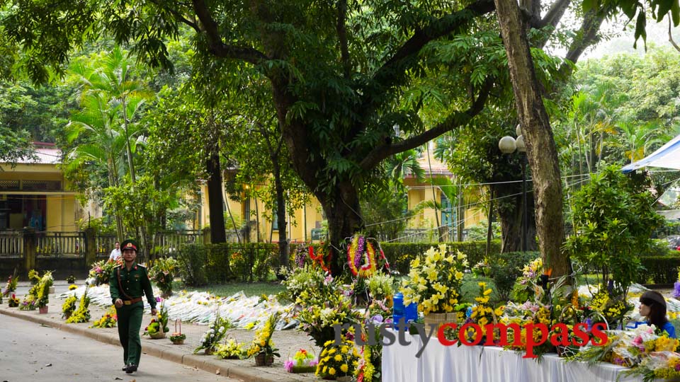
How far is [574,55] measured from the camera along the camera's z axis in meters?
23.9

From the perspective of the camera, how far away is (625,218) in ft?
28.4

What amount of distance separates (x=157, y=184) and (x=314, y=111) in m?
13.6

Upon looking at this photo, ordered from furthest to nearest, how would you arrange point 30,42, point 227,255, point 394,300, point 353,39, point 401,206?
point 401,206 → point 227,255 → point 353,39 → point 30,42 → point 394,300

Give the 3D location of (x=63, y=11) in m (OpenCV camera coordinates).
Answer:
(-5.67, -3.68, 16.09)

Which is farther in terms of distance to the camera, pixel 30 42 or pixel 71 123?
pixel 71 123

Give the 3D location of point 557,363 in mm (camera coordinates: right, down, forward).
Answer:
(1706, 1361, 6168)

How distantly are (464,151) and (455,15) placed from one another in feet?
28.9

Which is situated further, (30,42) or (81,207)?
(81,207)

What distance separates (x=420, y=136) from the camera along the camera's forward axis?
16500 mm

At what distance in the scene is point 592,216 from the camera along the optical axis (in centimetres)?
881

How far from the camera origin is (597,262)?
8836 mm

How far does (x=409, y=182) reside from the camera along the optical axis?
44.5 meters

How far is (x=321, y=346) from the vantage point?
1005cm

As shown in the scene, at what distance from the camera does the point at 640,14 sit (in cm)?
487

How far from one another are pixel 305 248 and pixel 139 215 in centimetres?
905

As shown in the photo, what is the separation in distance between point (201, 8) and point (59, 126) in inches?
1042

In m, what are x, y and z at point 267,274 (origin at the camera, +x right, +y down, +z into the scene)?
(-2.58, 2.95, 27.84)

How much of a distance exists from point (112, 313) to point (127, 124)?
13.7m

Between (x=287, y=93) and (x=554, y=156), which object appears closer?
(x=554, y=156)

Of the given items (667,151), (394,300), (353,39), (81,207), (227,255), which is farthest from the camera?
(81,207)

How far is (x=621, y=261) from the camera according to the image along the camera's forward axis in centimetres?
884

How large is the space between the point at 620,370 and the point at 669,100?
1692 inches
